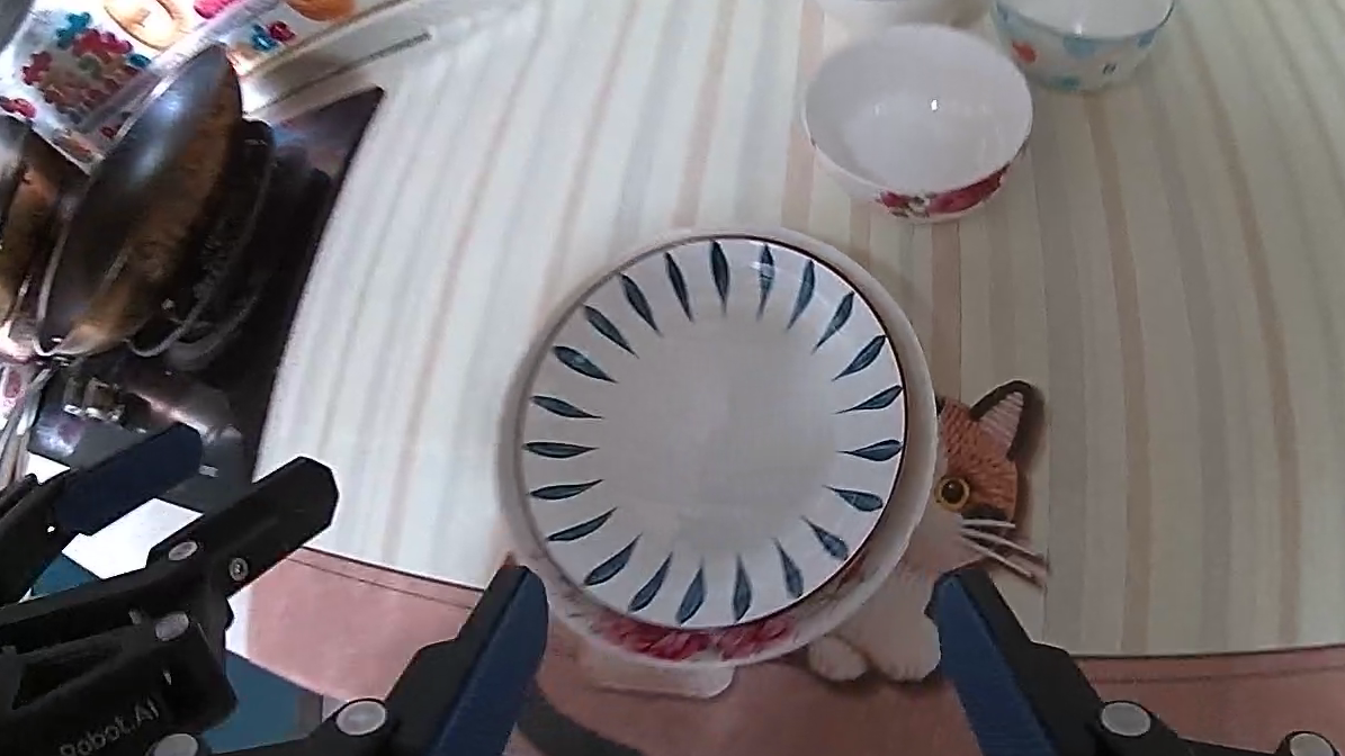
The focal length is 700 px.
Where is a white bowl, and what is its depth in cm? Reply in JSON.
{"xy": [916, 118], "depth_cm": 36.0}
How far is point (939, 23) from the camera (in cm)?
35.9
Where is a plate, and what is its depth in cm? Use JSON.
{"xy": [710, 448], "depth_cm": 32.9}
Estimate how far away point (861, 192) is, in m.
0.32
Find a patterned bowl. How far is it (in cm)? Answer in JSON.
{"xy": [1085, 6], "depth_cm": 35.7}
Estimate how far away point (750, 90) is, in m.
0.41
